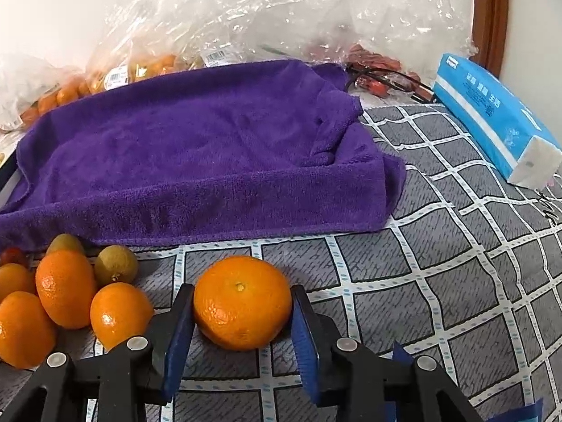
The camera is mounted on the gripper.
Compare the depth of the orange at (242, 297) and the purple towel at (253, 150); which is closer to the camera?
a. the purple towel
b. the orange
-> b. the orange
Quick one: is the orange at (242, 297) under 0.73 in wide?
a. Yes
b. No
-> b. No
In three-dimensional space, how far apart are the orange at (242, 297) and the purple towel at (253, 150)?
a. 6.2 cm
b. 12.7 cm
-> b. 12.7 cm
